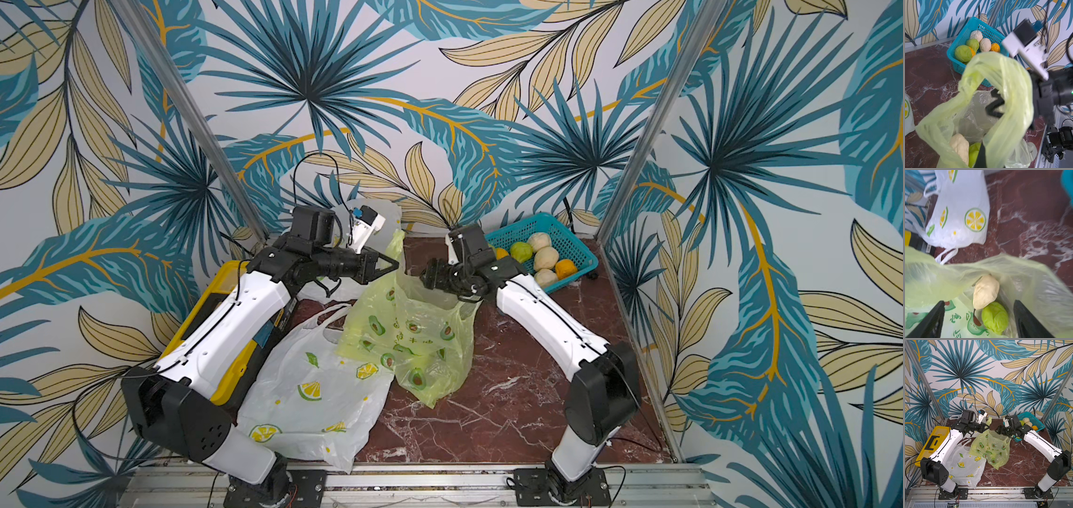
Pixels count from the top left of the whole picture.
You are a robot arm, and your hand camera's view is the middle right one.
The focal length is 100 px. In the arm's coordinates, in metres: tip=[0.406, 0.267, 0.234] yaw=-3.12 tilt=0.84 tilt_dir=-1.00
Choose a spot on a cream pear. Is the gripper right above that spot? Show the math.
Cream pear: at (985, 292)
Where the gripper would land: (1018, 285)
Offset right in the picture ≈ -0.069 m
Offset up in the picture ≈ -0.015 m
Picture right, in the arm's axes = (cos(yaw), sin(yaw)) = (cos(-3.12), sin(-3.12)) = (-1.000, -0.022)
Picture up, in the arm's axes = (-sin(yaw), cos(yaw)) = (0.022, -1.000)
Move = offset right * picture right + offset up * picture up = -0.069 * (-1.000, -0.022) + (-0.015) * (0.022, -1.000) = (0.069, 0.017) m
Target = tip + move = (0.406, 0.267) + (0.069, 0.017) = (0.475, 0.284) m
Length of the move = sqrt(0.069^2 + 0.017^2) = 0.071 m
Lined up (within 0.02 m)? 0.071 >= 0.02, so no
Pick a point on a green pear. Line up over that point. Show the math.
Green pear: at (994, 319)
Where the gripper would land: (1018, 285)
Offset right in the picture ≈ -0.053 m
Offset up in the picture ≈ -0.075 m
Picture right, in the arm's axes = (cos(yaw), sin(yaw)) = (cos(-3.12), sin(-3.12)) = (-1.000, -0.022)
Picture up, in the arm's axes = (-sin(yaw), cos(yaw)) = (0.022, -1.000)
Move = offset right * picture right + offset up * picture up = -0.053 * (-1.000, -0.022) + (-0.075) * (0.022, -1.000) = (0.051, 0.076) m
Target = tip + move = (0.406, 0.267) + (0.051, 0.076) = (0.457, 0.343) m
Length of the move = sqrt(0.051^2 + 0.076^2) = 0.092 m
Lined up to begin with (within 0.02 m)? 0.092 >= 0.02, so no
